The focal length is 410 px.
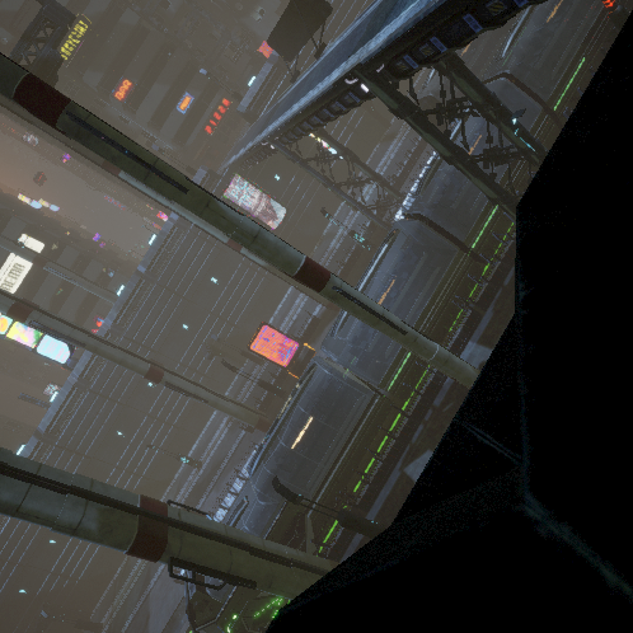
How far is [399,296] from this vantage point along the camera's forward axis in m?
20.1

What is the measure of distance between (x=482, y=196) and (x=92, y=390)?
37.4 meters

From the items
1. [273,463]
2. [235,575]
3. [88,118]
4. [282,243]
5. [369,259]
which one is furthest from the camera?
[369,259]

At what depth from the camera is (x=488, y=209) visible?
20.6 meters

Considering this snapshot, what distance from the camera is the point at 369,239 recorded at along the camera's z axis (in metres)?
33.6

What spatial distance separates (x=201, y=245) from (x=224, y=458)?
19646mm

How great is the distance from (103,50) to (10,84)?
133ft

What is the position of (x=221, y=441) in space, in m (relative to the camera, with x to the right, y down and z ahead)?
(-8.77, 11.35, 38.03)

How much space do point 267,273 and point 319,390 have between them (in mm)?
22590

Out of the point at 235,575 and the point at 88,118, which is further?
the point at 235,575

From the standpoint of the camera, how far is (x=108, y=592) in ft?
139

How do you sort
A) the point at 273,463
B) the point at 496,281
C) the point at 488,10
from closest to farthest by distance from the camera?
the point at 488,10, the point at 496,281, the point at 273,463

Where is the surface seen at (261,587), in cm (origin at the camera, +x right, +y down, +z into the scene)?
(-206, 981, 1562)

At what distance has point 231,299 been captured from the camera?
41.3 m

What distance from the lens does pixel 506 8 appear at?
358 inches

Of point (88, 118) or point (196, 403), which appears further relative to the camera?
point (196, 403)

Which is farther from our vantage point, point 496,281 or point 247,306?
point 247,306

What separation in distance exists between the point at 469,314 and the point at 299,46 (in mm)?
19526

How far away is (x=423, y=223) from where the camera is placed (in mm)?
19789

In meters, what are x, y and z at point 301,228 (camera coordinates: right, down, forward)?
(-1.59, -9.41, 42.21)

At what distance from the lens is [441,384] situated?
2006 cm

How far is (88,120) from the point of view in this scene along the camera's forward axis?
10.2m

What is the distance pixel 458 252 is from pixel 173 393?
105ft
